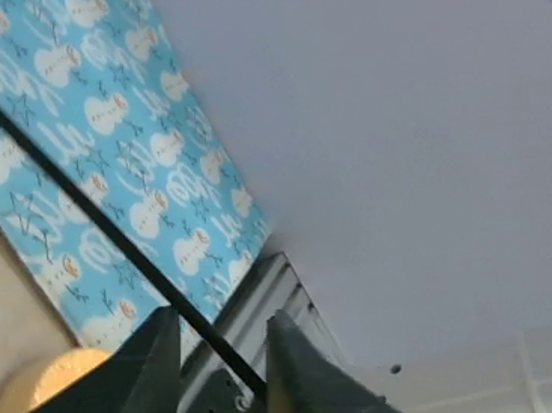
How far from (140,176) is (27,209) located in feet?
0.45

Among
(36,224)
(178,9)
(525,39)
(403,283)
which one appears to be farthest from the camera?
(403,283)

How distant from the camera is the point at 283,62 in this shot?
2.048ft

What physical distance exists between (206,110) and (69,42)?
0.20 m

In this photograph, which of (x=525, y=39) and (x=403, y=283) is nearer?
(x=525, y=39)

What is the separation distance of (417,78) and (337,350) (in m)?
0.34

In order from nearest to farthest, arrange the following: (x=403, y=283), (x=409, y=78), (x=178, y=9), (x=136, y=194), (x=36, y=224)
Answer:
(x=36, y=224) → (x=136, y=194) → (x=409, y=78) → (x=178, y=9) → (x=403, y=283)

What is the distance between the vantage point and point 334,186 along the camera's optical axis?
65.9 centimetres

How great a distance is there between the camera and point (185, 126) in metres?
0.61

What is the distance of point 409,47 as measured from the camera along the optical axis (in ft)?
1.91

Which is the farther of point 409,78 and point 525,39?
point 409,78

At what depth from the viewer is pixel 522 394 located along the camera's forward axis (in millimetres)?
297

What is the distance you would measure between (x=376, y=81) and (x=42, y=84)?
1.054 ft

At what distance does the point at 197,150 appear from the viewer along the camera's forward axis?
0.61 m

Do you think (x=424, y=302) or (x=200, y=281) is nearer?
(x=200, y=281)

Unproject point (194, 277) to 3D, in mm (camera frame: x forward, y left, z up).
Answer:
(519, 73, -63)

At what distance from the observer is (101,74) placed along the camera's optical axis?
1.711 ft

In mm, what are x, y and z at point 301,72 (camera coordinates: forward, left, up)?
(622, -25, 137)

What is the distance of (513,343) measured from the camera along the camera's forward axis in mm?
315

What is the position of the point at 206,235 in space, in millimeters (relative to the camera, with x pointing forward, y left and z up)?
(562, 67, -28)

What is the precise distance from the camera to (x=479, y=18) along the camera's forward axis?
1.828 ft

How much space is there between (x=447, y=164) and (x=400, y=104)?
77 millimetres

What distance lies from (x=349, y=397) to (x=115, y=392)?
0.04 m
